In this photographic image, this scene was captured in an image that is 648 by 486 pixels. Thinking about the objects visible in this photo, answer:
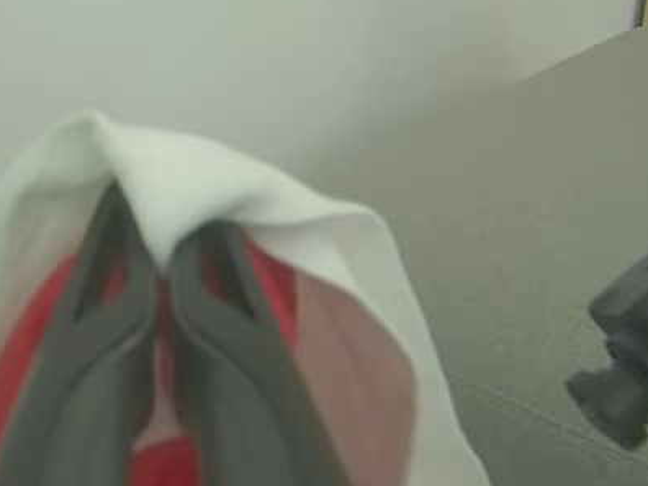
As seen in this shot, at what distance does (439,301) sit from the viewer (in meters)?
0.58

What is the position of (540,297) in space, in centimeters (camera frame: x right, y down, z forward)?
(14.1, 3.3, 58.0)

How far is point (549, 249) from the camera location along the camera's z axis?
2.063ft

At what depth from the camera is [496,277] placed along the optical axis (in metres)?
0.60

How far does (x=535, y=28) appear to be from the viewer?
1.55 m

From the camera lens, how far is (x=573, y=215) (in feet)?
2.20

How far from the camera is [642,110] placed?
2.877 ft

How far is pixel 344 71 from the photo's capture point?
108.7 cm

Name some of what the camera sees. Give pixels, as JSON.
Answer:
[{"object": "clothing", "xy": [259, 207]}]

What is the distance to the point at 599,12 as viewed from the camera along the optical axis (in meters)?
1.77

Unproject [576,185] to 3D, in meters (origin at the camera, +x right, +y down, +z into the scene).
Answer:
(0.208, -0.051, 0.719)
